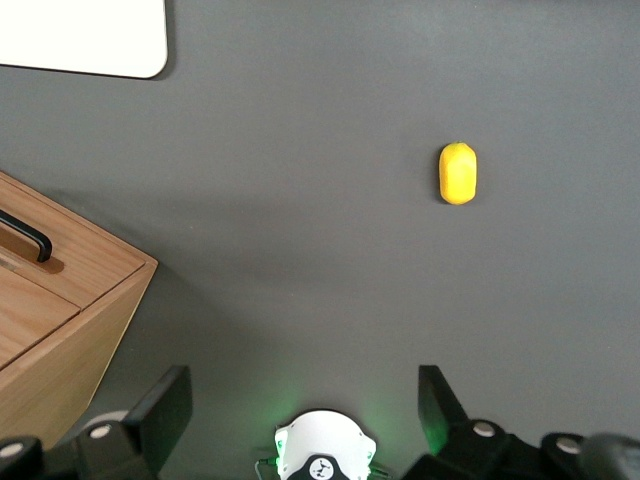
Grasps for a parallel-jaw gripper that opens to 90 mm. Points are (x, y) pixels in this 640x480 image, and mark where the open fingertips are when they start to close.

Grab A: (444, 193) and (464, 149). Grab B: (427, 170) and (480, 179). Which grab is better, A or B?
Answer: B

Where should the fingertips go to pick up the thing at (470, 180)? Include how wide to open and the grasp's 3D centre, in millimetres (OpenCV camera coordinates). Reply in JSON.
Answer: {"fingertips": [[430, 173], [478, 170]], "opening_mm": 63, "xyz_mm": [174, -92, 517]}

